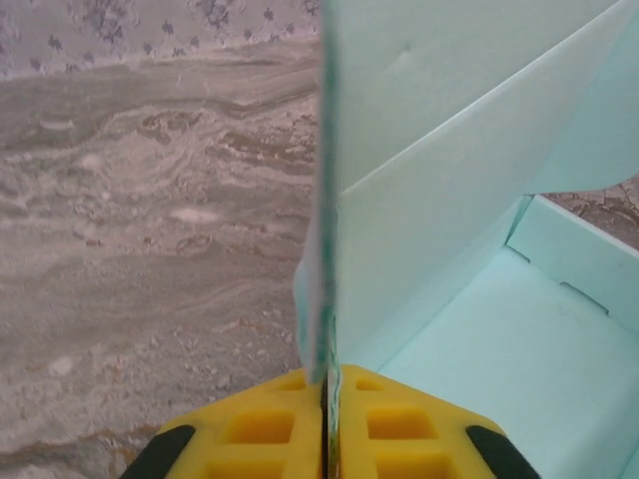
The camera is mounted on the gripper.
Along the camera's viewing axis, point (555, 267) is 211 millimetres out.
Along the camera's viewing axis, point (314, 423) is 63 millimetres out.
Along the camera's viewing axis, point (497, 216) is 179 millimetres out.
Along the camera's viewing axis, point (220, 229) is 255 millimetres out.
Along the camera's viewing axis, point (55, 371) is 192 millimetres out.
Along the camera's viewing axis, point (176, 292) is 223 millimetres out.
